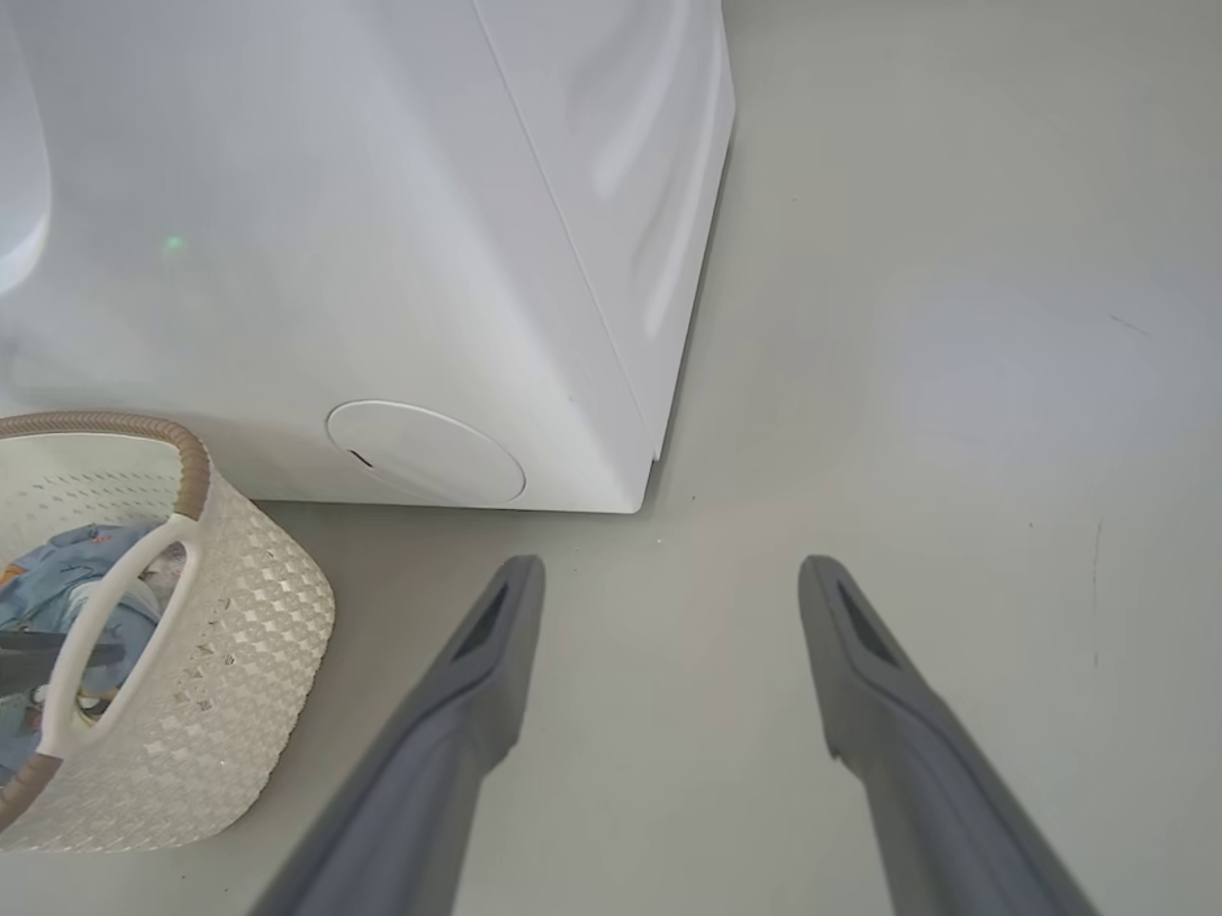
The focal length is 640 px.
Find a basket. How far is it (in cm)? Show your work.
Position in the image: (135, 783)
Opposite edges: (34, 849), (158, 420)
Apparent span = √((158 - 34)² + (849 - 420)²) = 447 px
Physical span ≈ 20.0 cm
Depth = focal length × physical span / apparent span = 640 × 20.0 / 447 = 28.6 cm
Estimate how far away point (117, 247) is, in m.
0.243
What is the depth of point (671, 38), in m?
0.387
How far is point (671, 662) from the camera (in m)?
0.329
